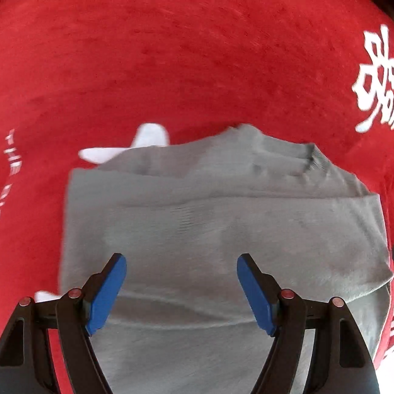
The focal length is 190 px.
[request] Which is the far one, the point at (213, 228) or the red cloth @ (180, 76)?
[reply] The red cloth @ (180, 76)
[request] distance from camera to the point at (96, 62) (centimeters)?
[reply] ~14.1 cm
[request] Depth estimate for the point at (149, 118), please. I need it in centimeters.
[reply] ~21.2 cm
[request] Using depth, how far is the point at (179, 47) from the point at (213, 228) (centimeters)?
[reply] ~17.5 cm
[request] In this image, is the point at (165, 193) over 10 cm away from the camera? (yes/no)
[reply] Yes
